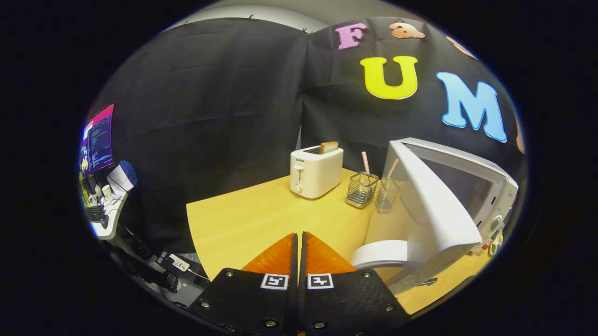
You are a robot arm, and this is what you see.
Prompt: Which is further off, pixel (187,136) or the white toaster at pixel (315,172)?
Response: pixel (187,136)

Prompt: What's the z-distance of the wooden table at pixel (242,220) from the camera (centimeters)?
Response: 38.9

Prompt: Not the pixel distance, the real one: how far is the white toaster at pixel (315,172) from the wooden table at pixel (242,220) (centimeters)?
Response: 26.7

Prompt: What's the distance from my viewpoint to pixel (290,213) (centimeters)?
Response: 43.9

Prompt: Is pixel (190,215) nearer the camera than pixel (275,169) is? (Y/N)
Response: Y

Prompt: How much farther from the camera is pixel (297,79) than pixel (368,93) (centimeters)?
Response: 18.2

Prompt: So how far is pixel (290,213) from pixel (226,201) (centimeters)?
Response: 22.8

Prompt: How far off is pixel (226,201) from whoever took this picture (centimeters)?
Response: 46.7

